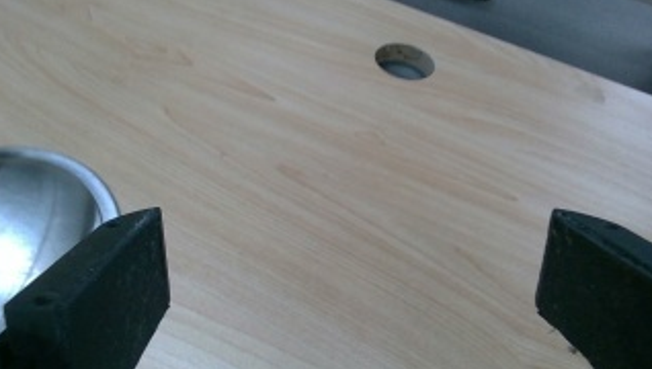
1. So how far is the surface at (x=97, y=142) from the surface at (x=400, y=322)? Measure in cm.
21.0 cm
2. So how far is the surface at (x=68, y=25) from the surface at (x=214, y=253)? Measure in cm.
24.1 cm
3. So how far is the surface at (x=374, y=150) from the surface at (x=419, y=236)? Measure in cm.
7.0 cm
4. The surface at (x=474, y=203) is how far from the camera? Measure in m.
0.280 m
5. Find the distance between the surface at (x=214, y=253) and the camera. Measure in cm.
23.4 cm
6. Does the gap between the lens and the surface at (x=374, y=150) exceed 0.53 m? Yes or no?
No
